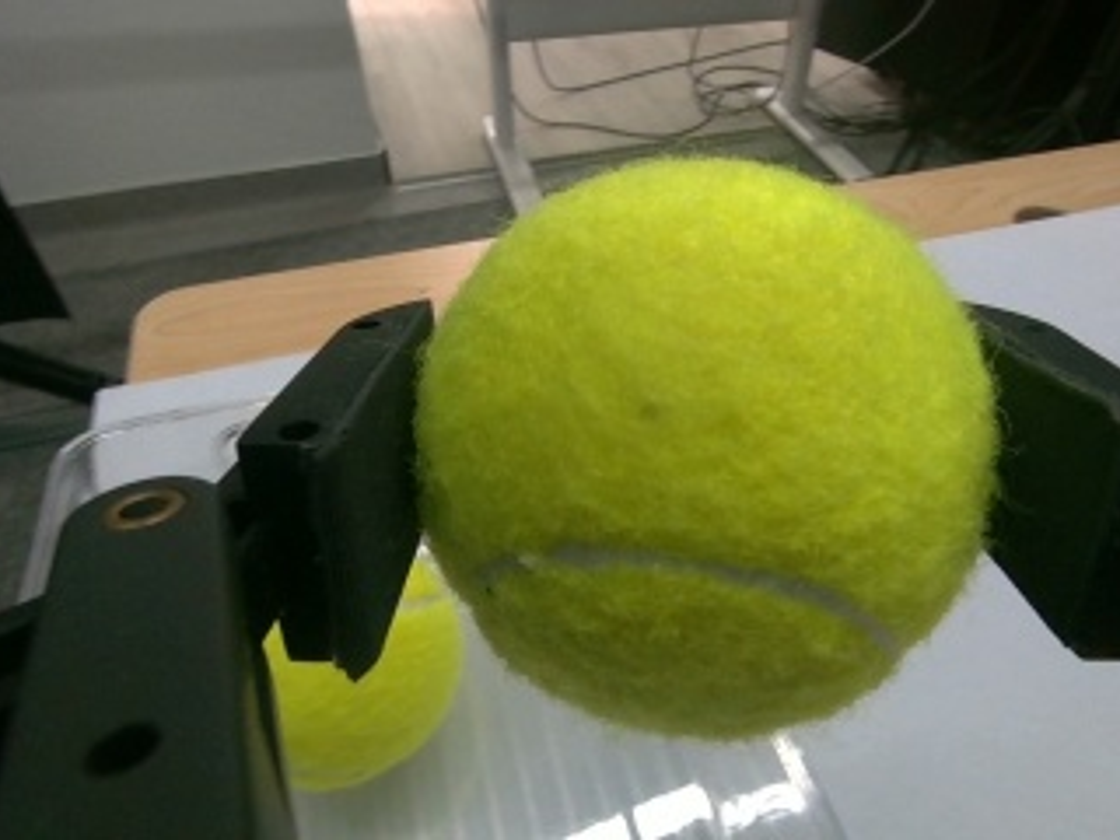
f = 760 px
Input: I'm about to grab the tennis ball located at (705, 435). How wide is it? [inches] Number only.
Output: 2.2
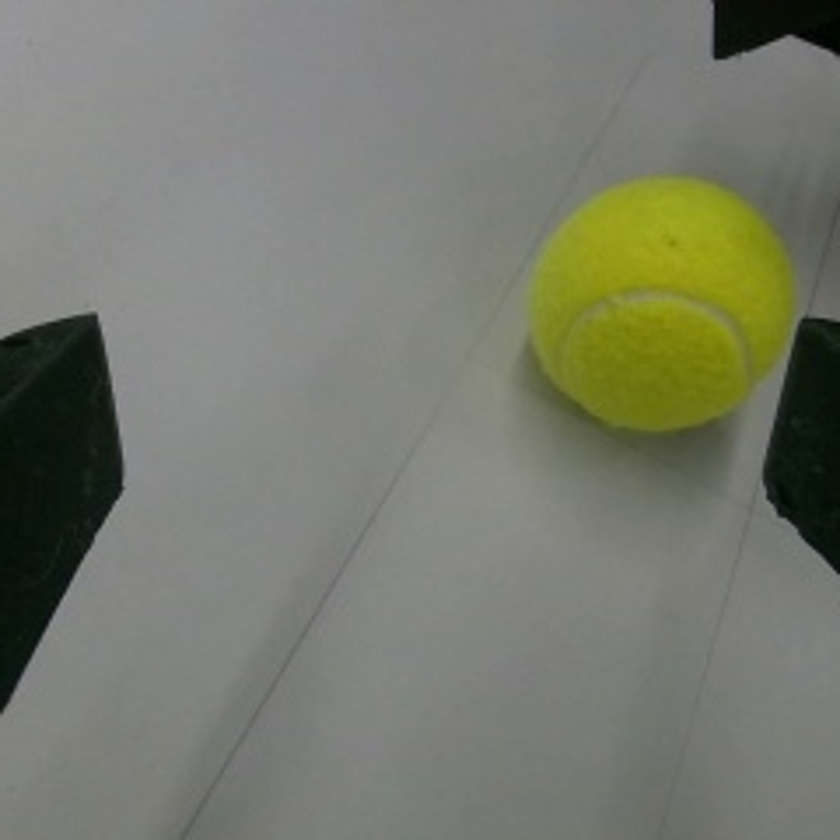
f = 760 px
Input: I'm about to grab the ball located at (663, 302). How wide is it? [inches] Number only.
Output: 2.5
